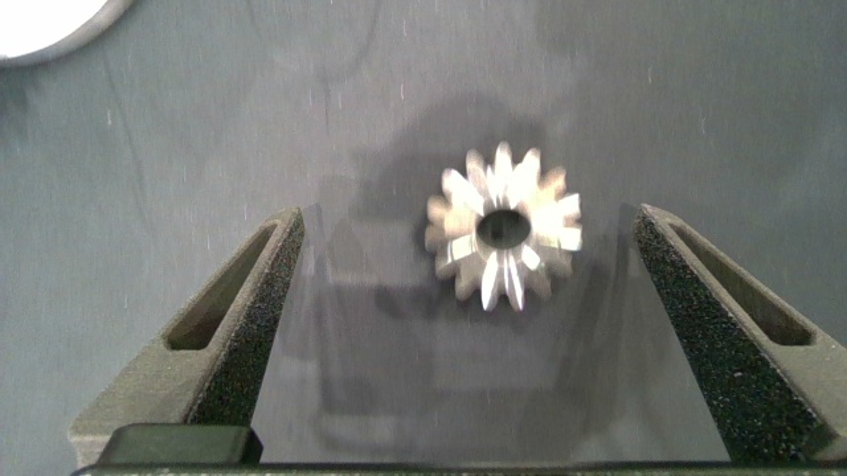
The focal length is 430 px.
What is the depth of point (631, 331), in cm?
14.4
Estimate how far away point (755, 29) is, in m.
0.123
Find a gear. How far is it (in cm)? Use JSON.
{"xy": [504, 230], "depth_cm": 12.3}
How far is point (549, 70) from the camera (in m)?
0.129
